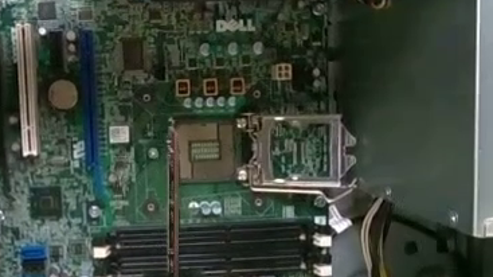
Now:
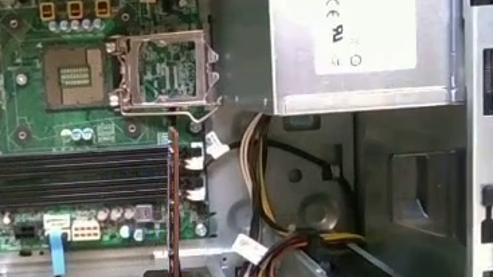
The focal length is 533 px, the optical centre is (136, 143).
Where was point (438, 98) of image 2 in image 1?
out of view
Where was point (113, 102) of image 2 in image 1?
[241, 177]
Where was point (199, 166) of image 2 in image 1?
[328, 243]
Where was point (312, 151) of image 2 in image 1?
[429, 225]
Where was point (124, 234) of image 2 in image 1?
out of view
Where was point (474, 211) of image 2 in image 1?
out of view
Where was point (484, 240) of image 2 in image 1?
out of view
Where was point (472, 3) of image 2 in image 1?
out of view
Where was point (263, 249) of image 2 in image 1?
out of view
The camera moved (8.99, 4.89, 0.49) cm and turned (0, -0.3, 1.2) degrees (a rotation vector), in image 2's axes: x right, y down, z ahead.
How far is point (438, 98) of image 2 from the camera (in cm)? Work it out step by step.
In image 1: out of view, so can't triangulate
Depth ≈ 22.2 cm
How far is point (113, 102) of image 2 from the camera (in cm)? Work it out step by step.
In image 1: (241, 177)
Lens distortion: small
With the camera's turn undone = (241, 177) rotated by (0, 0.3, -1.2) degrees = (245, 175)
Parallax in x = 245 - 113 = 132 px
Pixels from centre = 245 - 136 = 109 px
Depth = (focal length × move right - pixels from centre × move ahead) / parallax = (533 × 8.99 - 109 × 0.49) / 132 = (4791.67 - 53.41) / 132 = 4738.26 / 132 = 35.9 cm
